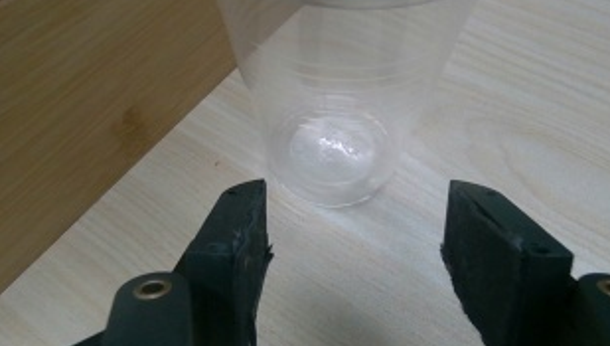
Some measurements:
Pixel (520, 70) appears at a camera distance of 19 centimeters.
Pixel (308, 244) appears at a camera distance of 15 centimeters.
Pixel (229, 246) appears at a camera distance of 7 centimeters.
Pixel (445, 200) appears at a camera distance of 15 centimeters.
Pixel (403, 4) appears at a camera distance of 7 centimeters.
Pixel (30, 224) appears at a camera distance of 14 centimeters.
